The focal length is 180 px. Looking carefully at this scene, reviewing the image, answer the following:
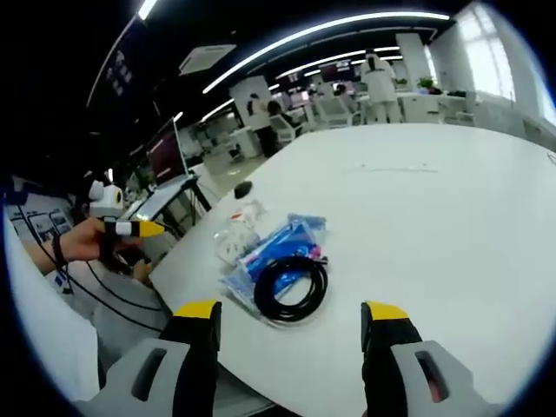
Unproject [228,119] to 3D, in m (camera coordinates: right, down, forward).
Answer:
(-1.546, -2.613, 4.274)

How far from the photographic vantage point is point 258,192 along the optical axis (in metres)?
0.630

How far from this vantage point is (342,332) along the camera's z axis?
19.6 centimetres

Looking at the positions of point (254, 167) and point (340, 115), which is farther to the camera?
point (254, 167)

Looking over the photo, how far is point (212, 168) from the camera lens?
418.5 centimetres

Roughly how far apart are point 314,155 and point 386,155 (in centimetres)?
30.0

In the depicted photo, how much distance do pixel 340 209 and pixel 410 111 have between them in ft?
9.905

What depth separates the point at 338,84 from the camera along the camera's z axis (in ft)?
7.770

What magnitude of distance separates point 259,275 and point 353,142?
0.704 meters

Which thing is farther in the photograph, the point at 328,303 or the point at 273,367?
the point at 328,303

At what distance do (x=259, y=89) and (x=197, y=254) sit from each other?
4.619 metres

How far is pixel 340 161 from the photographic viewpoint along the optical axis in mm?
611

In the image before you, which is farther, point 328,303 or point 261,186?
point 261,186

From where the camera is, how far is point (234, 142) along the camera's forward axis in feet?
13.562

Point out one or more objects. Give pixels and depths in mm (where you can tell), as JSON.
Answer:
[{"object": "cable coil", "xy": [290, 287]}, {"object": "blue packet", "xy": [276, 249], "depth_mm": 317}, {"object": "bottle", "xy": [238, 231], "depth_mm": 352}]

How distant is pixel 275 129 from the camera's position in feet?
9.626

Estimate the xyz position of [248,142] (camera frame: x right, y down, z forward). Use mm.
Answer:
(-838, -1646, 3809)

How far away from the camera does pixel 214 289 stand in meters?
0.335
